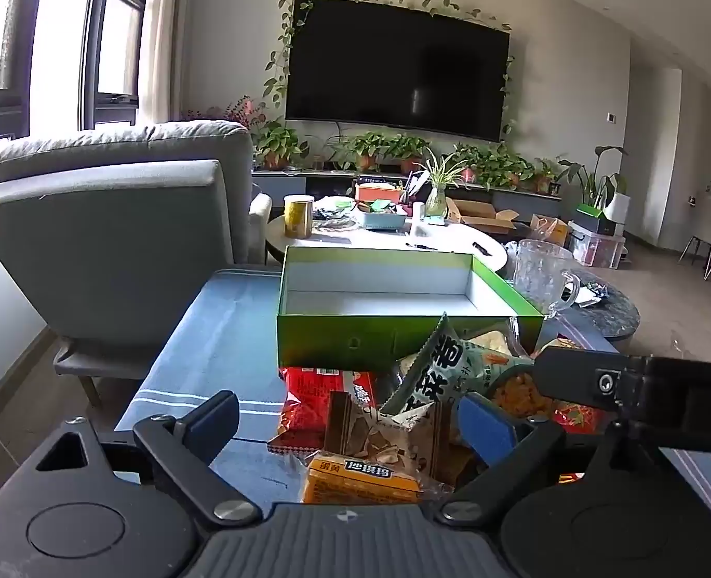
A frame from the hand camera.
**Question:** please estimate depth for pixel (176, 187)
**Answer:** approximately 55.2 centimeters

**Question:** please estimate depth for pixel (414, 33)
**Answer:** approximately 230.4 centimeters

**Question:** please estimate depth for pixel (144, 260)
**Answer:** approximately 65.0 centimeters

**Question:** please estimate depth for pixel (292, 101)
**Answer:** approximately 242.4 centimeters

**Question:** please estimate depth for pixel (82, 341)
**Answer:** approximately 86.8 centimeters

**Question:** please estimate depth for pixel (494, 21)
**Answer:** approximately 233.4 centimeters

